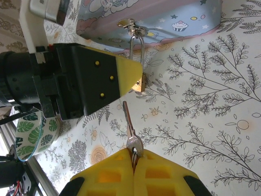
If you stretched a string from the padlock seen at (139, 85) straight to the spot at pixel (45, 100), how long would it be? Just about 11.5 cm.
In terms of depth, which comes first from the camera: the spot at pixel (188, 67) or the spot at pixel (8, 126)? The closer one is the spot at pixel (188, 67).
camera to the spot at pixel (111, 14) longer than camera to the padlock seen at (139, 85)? no
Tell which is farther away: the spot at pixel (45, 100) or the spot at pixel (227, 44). It would be the spot at pixel (227, 44).
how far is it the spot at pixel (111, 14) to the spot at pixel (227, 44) Close to 13.2 cm.
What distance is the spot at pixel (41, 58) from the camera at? Estimated at 13.4 cm.
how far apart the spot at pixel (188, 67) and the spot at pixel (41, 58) Somewhere around 15.6 cm.
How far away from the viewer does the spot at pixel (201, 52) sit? I'd say 18.4 cm.
